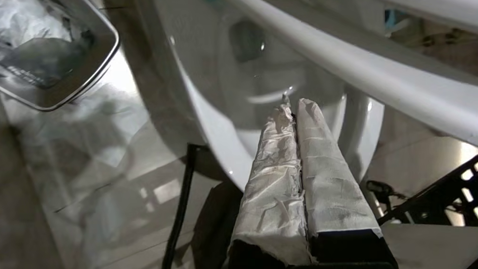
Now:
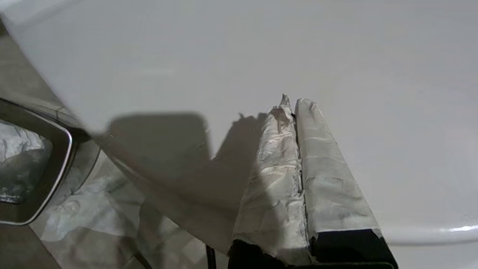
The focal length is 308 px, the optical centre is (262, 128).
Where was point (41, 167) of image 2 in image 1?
[69, 60]
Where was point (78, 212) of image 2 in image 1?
[67, 122]
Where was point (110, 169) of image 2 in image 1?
[111, 92]
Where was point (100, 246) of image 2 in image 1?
[77, 165]
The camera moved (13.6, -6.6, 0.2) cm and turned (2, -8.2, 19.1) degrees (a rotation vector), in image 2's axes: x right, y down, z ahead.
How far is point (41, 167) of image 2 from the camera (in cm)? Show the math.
Same point in image 1: (69, 60)
Lens distortion: small
Without the rotation = (69, 60) rotated by (-2, 8.2, -19.1) degrees = (117, 130)
Shift in x = 117 − 41 = 76 px
Pixels from centre = 117 − 262 = -145 px
Depth = (focal length × move right − pixels from centre × move ahead) ÷ shift = (308 × 13.6 − (-145) × 0.2) ÷ 76 = (4188.8 − (-29)) ÷ 76 = 4217.8 ÷ 76 = 55.5 cm
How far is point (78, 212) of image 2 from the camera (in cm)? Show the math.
Same point in image 1: (67, 122)
Lens distortion: small
Without the rotation = (67, 122) rotated by (-2, 8.2, -19.1) degrees = (132, 185)
Shift in x = 132 − 78 = 54 px
Pixels from centre = 132 − 262 = -130 px
Depth = (focal length × move right − pixels from centre × move ahead) ÷ shift = (308 × 13.6 − (-130) × 0.2) ÷ 54 = (4188.8 − (-26)) ÷ 54 = 4214.8 ÷ 54 = 78.1 cm
